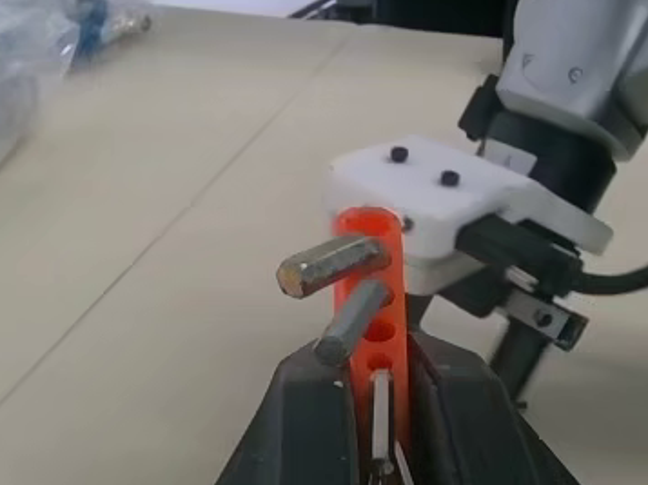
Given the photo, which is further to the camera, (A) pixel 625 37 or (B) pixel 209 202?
(B) pixel 209 202

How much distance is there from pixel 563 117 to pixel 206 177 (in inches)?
11.07

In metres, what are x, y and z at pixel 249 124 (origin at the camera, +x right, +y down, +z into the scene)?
(-0.056, -0.087, 0.544)

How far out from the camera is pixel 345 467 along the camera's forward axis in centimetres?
6.5

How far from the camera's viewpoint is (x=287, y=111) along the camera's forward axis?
56.4 centimetres

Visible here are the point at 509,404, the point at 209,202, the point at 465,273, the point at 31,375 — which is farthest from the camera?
the point at 209,202

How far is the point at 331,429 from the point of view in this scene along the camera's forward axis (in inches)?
2.72

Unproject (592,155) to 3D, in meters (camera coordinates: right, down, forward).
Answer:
(0.091, -0.029, 0.248)

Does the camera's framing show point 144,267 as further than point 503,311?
Yes

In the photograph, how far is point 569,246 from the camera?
0.233 meters

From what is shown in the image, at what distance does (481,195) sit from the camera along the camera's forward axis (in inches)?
8.00

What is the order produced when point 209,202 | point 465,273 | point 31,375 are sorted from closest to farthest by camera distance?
point 465,273, point 31,375, point 209,202

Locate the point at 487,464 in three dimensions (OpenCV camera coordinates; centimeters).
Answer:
(1.5, 2.1, 6.6)

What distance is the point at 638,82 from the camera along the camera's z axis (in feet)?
0.771

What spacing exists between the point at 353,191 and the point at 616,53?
0.101 meters

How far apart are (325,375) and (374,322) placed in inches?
0.51

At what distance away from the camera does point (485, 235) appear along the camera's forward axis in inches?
7.78

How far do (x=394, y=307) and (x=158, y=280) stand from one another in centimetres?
30.7

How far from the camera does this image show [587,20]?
0.238m

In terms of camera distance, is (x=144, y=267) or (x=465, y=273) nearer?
(x=465, y=273)

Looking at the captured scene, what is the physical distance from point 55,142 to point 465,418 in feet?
1.643

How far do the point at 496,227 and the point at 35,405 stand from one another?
0.215 meters

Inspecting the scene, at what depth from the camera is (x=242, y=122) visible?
0.547m
